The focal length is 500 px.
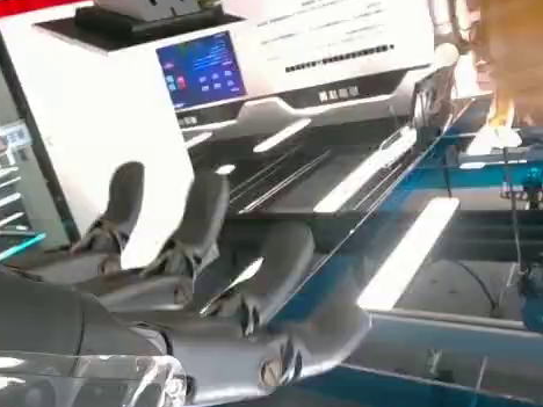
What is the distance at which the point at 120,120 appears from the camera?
3.518 meters

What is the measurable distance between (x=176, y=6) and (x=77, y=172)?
237.6 centimetres

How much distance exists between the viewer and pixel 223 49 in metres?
5.859

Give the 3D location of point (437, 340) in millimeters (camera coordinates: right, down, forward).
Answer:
(765, 633, 2389)

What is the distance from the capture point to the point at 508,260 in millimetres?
3283

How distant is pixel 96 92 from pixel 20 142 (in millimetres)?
771

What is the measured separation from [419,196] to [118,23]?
133.52 inches

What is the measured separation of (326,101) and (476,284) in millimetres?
3838

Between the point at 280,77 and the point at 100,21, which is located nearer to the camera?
the point at 100,21

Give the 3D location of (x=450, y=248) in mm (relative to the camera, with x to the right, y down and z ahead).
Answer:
(1215, 306, 3511)

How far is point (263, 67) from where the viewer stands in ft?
20.697

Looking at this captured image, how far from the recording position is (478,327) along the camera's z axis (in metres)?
2.265

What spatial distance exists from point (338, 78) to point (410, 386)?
4.949 meters

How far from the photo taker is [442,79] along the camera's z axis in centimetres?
526.4

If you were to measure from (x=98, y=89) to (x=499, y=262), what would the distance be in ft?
9.479

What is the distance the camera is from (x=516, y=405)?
199.5 cm

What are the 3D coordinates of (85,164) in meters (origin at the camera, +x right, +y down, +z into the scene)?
(-1.256, -0.266, 3.285)

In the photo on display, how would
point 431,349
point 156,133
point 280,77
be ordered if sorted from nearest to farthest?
point 431,349, point 156,133, point 280,77

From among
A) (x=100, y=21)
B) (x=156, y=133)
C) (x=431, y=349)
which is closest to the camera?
(x=100, y=21)

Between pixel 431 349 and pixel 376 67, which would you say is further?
pixel 376 67

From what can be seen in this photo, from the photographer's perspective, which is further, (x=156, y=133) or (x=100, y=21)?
(x=156, y=133)

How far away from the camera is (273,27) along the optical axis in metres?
6.210

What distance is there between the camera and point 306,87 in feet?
21.199
